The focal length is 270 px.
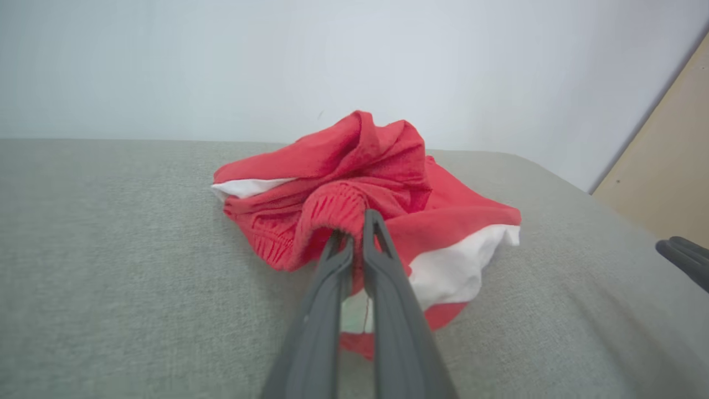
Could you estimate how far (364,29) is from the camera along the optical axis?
516 mm

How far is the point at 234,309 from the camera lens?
16.6 centimetres

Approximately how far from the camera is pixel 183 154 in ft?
1.007

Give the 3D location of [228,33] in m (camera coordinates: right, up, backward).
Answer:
(-0.216, 0.303, -0.442)

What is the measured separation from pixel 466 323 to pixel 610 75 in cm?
100.5

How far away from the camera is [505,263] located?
0.263 m

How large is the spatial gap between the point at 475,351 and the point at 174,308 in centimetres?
19.7

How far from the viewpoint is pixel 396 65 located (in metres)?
0.577

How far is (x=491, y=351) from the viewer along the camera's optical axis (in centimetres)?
18.8

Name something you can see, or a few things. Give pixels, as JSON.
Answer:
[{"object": "garment", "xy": [388, 183]}]

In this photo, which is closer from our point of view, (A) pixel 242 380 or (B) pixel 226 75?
(A) pixel 242 380

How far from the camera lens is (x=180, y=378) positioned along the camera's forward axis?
0.132 meters

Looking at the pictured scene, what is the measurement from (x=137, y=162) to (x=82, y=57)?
294 mm

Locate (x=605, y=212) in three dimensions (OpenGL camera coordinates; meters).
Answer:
(0.435, 0.000, -0.454)

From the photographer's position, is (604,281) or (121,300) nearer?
(121,300)

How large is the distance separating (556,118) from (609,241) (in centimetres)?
67.4

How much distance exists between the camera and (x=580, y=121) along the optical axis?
0.886m

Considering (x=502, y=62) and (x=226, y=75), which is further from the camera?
(x=502, y=62)
